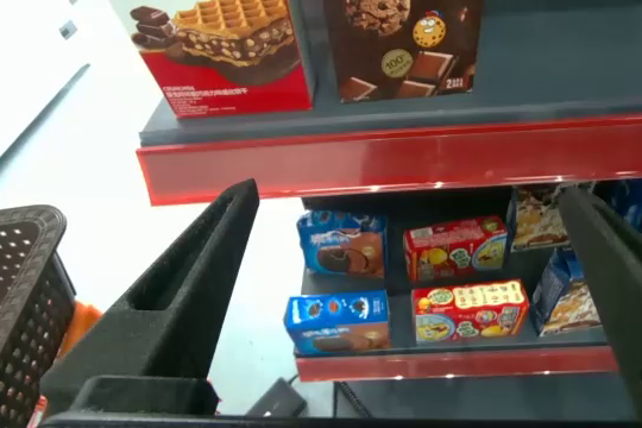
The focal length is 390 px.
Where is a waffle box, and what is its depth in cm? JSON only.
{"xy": [220, 49], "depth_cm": 22.3}
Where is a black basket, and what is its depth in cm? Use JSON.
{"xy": [36, 291], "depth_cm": 26.4}
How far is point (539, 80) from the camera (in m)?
0.26
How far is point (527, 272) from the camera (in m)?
0.59
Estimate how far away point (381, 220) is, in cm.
56.9
